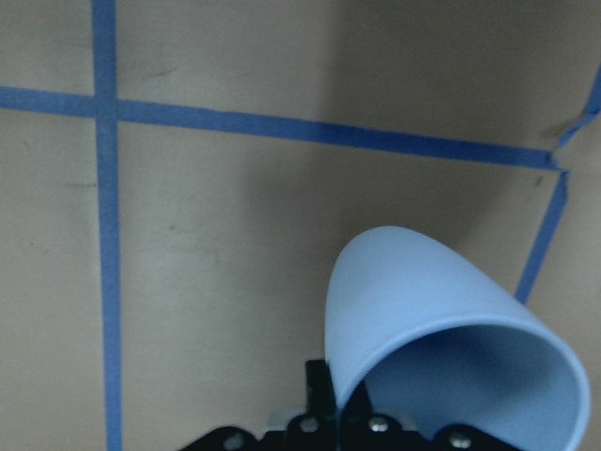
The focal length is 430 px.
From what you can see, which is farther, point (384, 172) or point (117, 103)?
point (384, 172)

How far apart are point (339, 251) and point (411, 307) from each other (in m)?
0.10

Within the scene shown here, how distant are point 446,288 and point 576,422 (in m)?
0.06

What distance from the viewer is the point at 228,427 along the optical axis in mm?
107

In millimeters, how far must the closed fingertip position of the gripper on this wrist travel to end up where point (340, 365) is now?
27

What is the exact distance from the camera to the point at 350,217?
0.23 metres

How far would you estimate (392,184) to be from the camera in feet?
0.75

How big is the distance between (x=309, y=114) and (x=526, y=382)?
14.5 cm

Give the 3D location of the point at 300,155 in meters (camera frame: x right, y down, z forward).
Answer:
(-0.002, -0.035, 0.218)

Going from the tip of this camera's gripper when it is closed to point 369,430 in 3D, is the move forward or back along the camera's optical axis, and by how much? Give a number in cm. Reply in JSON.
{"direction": "back", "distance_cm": 5.0}

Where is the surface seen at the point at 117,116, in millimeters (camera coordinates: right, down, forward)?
(-87, -51, 203)

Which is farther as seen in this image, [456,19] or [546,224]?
[546,224]

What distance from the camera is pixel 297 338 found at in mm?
262

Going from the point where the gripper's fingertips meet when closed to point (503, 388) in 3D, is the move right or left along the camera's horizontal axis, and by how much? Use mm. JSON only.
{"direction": "right", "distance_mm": 63}

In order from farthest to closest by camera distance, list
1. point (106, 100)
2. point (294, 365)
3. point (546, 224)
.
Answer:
point (294, 365)
point (546, 224)
point (106, 100)

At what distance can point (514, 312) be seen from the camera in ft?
0.45

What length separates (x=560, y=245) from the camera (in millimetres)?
251

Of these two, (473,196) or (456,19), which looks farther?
(473,196)

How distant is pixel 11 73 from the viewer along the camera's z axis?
192 mm

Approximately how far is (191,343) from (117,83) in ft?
0.49

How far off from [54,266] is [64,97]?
9.0 centimetres

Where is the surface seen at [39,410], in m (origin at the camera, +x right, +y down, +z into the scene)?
(-0.164, 0.115, 0.267)

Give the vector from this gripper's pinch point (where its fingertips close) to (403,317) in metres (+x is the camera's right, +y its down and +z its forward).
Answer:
(0.019, -0.030, -0.026)

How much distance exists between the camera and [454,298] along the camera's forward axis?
13.9 cm

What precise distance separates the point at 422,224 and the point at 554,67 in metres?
0.10

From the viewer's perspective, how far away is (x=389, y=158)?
0.728ft

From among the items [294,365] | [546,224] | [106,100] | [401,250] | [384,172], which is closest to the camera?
[401,250]
